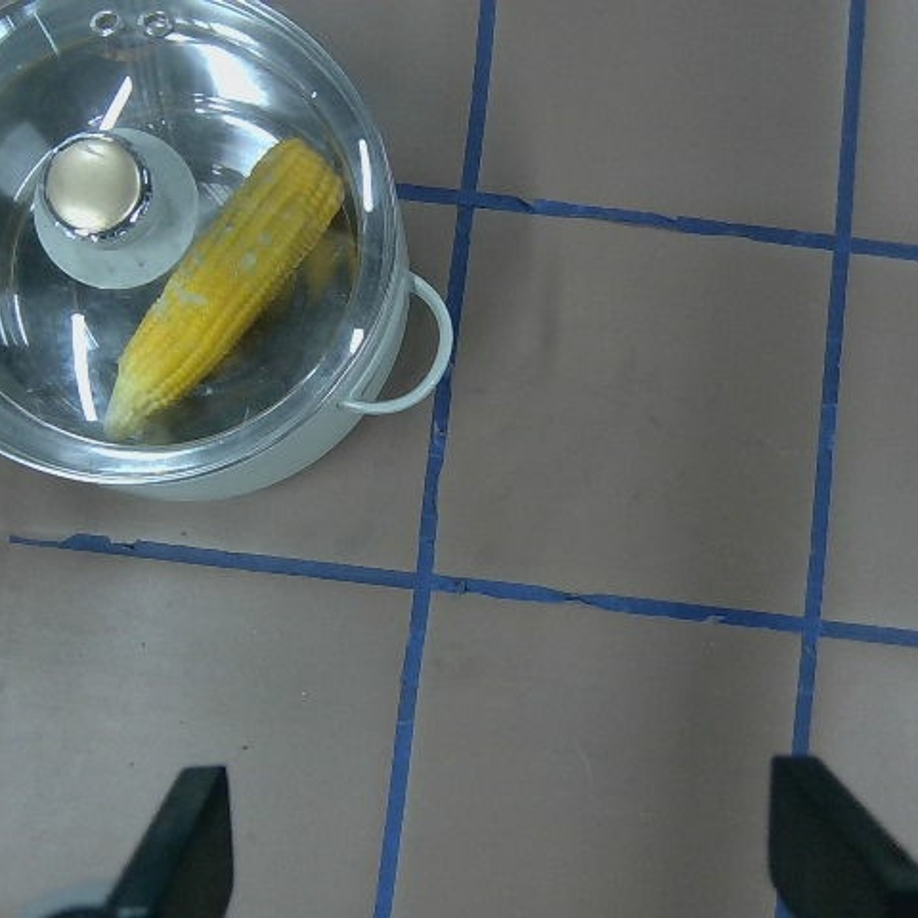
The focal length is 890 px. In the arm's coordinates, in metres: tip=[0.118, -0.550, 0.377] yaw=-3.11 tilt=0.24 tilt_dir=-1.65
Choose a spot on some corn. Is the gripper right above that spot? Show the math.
Corn: pixel (236, 268)
Where the gripper would land: (438, 634)
Gap right in the picture: about -0.099 m
Gap up in the picture: about 0.191 m
Picture right, in the arm's axes = (cos(yaw), sin(yaw)) = (cos(-3.11), sin(-3.11)) = (-1.000, -0.032)
Picture up, in the arm's axes = (-sin(yaw), cos(yaw)) = (0.032, -1.000)
Move = gap right * picture right + gap up * picture up = -0.099 * (-1.000, -0.032) + 0.191 * (0.032, -1.000) = (0.105, -0.188) m
Goal = tip + move = (0.118, -0.550) + (0.105, -0.188) = (0.223, -0.738) m
Length of the move = sqrt(0.105^2 + (-0.188)^2) = 0.215 m
Lined up (within 0.02 m)? 0.215 >= 0.02, so no
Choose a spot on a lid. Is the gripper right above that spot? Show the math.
Lid: pixel (14, 132)
Where the gripper would land: (438, 634)
Gap right in the picture: about -0.210 m
Gap up in the picture: about 0.263 m
Picture right, in the arm's axes = (cos(yaw), sin(yaw)) = (cos(-3.11), sin(-3.11)) = (-1.000, -0.032)
Picture up, in the arm's axes = (-sin(yaw), cos(yaw)) = (0.032, -1.000)
Move = gap right * picture right + gap up * picture up = -0.210 * (-1.000, -0.032) + 0.263 * (0.032, -1.000) = (0.218, -0.256) m
Goal = tip + move = (0.118, -0.550) + (0.218, -0.256) = (0.336, -0.806) m
Length of the move = sqrt(0.218^2 + (-0.256)^2) = 0.336 m
Lined up (within 0.02 m)? 0.336 >= 0.02, so no
